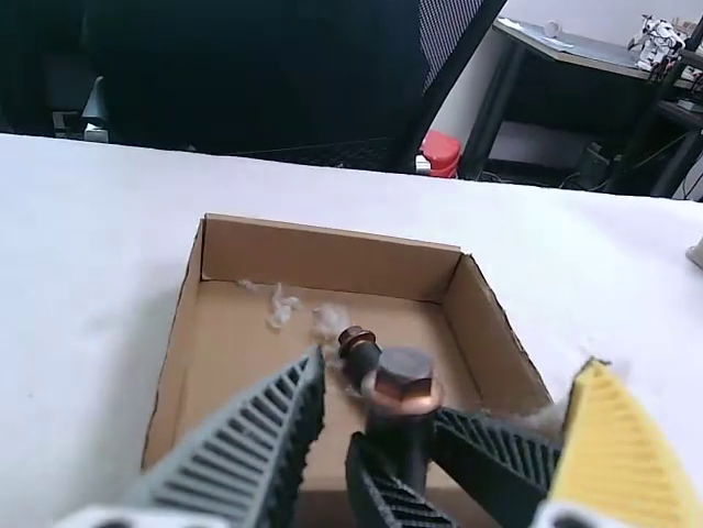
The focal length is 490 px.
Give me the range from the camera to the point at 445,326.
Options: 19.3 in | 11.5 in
11.5 in
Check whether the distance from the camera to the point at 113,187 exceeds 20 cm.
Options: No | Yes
Yes
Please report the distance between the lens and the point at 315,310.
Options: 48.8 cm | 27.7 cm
27.7 cm
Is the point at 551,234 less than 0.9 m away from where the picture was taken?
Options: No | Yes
Yes
